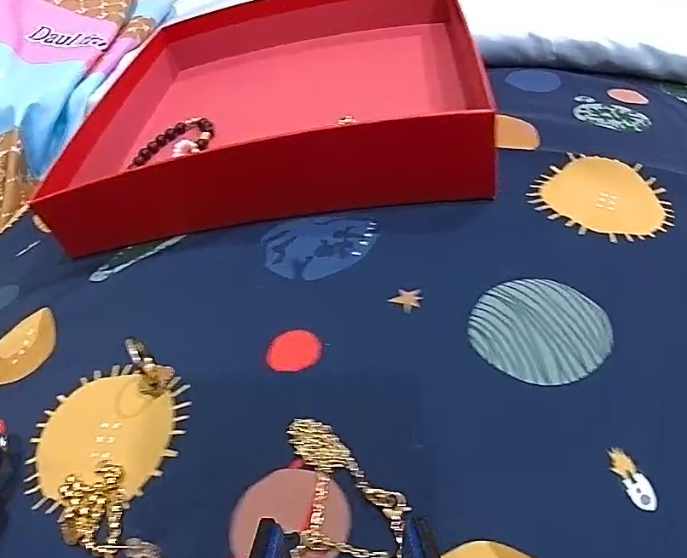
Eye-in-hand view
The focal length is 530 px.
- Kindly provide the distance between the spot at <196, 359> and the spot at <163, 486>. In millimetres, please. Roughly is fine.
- 55 millimeters
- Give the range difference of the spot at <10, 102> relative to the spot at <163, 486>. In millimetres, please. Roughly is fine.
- 286 millimeters
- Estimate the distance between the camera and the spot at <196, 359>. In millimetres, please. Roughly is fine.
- 197 millimeters
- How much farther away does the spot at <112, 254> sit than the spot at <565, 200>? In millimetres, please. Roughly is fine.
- 45 millimeters
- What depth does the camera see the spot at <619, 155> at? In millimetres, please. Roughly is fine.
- 262 millimeters
